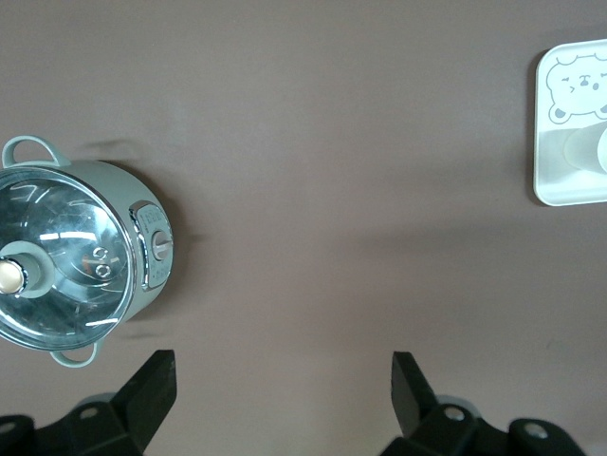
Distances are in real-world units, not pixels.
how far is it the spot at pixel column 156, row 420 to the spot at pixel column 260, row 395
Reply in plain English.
Around 54.6 cm.
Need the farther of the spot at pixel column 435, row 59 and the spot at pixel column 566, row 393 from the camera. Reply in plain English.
The spot at pixel column 566, row 393 is the more distant one.
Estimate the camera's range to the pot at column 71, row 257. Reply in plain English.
Roughly 50.6 cm.
